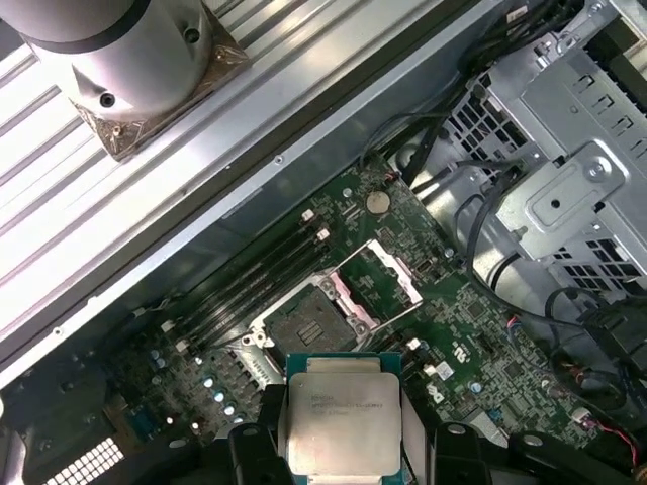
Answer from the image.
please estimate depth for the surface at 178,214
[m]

0.198 m

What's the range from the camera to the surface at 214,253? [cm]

30.4 cm

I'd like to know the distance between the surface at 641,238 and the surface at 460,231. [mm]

129 mm

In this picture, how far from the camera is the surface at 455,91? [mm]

335 mm

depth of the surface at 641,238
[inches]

10.3 in

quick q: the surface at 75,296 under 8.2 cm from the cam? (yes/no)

No

